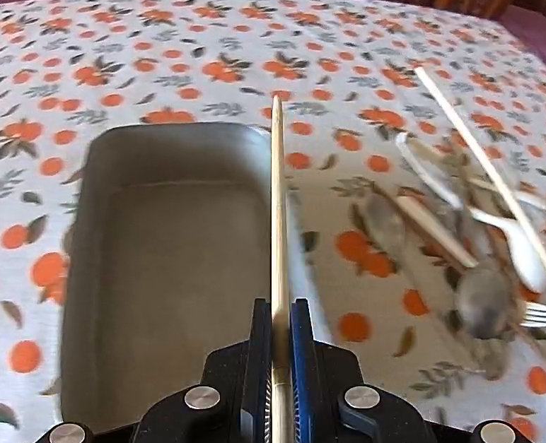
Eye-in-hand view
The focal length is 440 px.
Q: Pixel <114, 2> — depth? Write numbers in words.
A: fifty-five centimetres
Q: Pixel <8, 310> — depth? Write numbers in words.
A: twenty-three centimetres
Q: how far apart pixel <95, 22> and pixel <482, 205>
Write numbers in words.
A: fifty-one centimetres
